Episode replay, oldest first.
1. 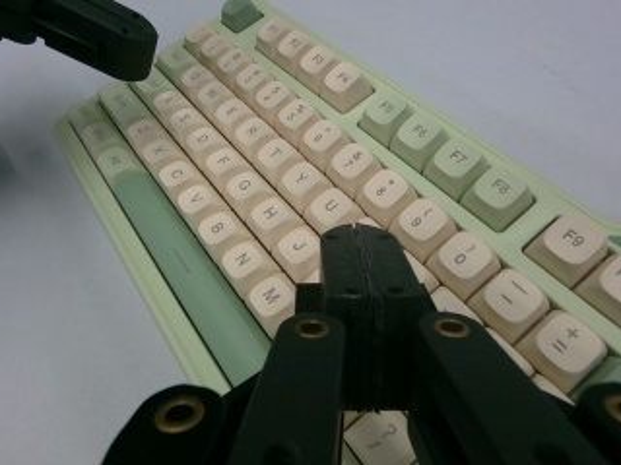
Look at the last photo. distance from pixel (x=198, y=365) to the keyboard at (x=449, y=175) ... 11.0 cm
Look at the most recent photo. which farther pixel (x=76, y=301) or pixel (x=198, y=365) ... pixel (x=76, y=301)
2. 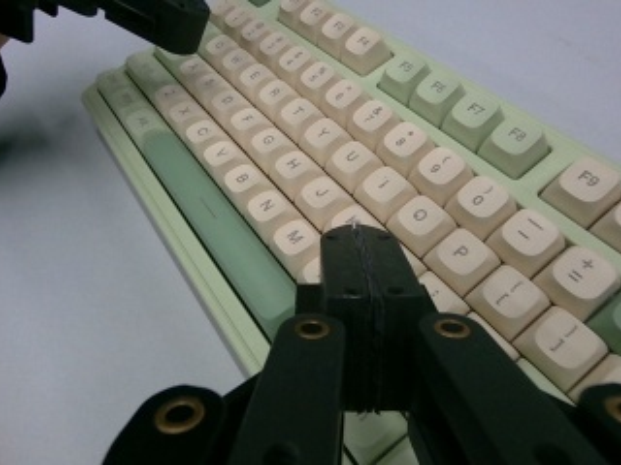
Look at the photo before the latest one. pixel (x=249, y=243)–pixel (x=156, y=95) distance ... 11.2 cm
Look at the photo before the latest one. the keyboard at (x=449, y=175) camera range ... 15.2 cm
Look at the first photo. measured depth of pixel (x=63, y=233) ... 21.7 cm
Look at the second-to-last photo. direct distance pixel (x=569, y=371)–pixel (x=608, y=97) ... 15.9 cm
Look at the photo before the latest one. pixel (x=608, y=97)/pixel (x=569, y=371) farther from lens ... pixel (x=608, y=97)
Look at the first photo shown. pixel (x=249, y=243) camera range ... 15.9 cm
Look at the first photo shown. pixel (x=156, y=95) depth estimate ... 22.0 cm
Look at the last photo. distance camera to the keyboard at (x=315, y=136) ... 17.6 cm
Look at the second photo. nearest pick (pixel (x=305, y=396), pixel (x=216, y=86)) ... pixel (x=305, y=396)
